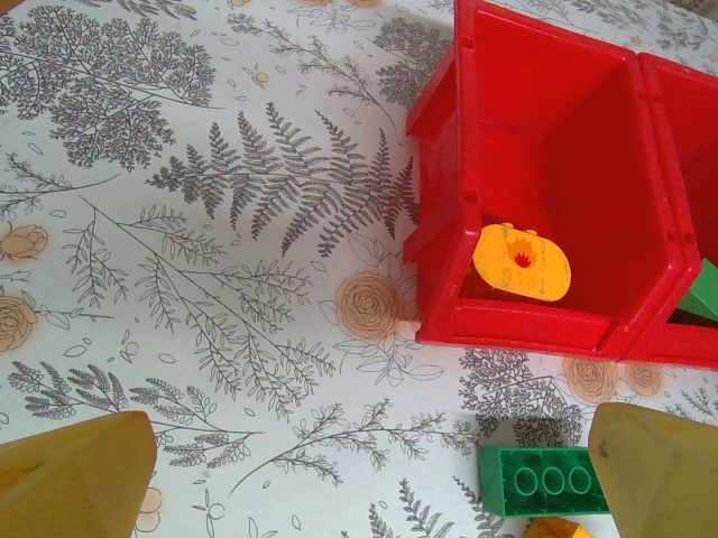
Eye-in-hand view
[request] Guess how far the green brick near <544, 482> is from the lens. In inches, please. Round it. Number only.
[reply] 9
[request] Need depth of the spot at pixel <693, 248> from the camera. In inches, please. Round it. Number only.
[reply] 9
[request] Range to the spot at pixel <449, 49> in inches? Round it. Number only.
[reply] 9
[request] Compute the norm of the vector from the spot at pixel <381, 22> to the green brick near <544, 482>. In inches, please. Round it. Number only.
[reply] 13
